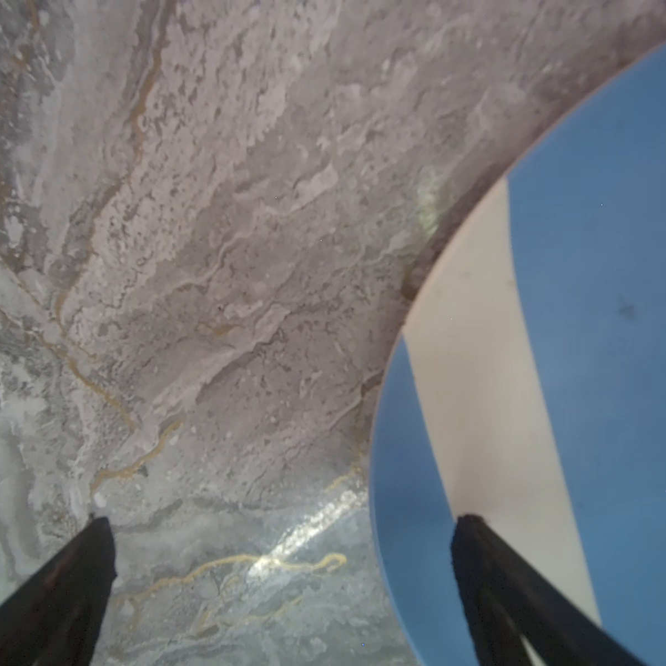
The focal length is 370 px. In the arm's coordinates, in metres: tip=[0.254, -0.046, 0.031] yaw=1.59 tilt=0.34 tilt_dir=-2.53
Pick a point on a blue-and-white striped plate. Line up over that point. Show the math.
Blue-and-white striped plate: pixel (595, 403)
Where the gripper would land: (290, 486)
Offset right in the image ≈ 0.078 m
Offset up in the image ≈ 0.033 m
Image right, in the arm's axes = (cos(yaw), sin(yaw)) = (cos(1.59), sin(1.59)) = (-0.019, 1.000)
Image up, in the arm's axes = (-sin(yaw), cos(yaw)) = (-1.000, -0.019)
Move = offset right × image right + offset up × image up = 0.078 × (-0.019, 1.000) + 0.033 × (-1.000, -0.019) = (-0.034, 0.077) m
Goal = tip + move = (0.254, -0.046) + (-0.034, 0.077) = (0.220, 0.031) m
Distance to move = √((-0.034)² + 0.077²) = 0.084 m
Lined up before moving (within 0.02 m)? 0.084 ≥ 0.02, so no
